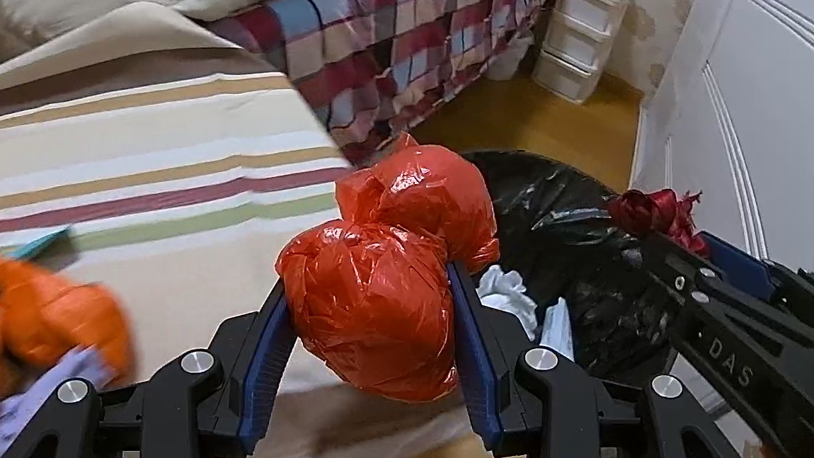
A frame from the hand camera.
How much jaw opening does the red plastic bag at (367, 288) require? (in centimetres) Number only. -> 3.8
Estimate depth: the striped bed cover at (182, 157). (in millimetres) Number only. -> 241
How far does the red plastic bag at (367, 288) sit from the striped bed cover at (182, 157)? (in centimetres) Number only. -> 18.8
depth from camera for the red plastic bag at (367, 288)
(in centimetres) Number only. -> 9.2
